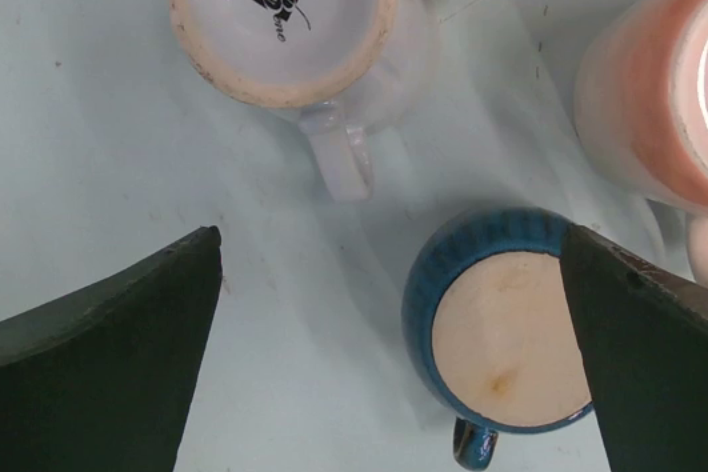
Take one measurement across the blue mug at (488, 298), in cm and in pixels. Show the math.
Actual size ≈ 7.7 cm
Opposite edges: (478, 210), (504, 430)
Apparent size = √((504 - 478)² + (430 - 210)²) = 222 px
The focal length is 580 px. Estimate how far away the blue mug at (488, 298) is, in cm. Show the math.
Distance from the camera = focal length × actual size / apparent size = 580 × 7.7 / 222 = 20.1 cm
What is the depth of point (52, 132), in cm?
26.8
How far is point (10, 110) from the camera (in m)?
0.269
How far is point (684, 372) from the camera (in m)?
0.088
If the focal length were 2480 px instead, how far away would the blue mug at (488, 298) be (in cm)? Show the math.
Distance from the camera = focal length × actual size / apparent size = 2480 × 7.7 / 222 = 86.0 cm
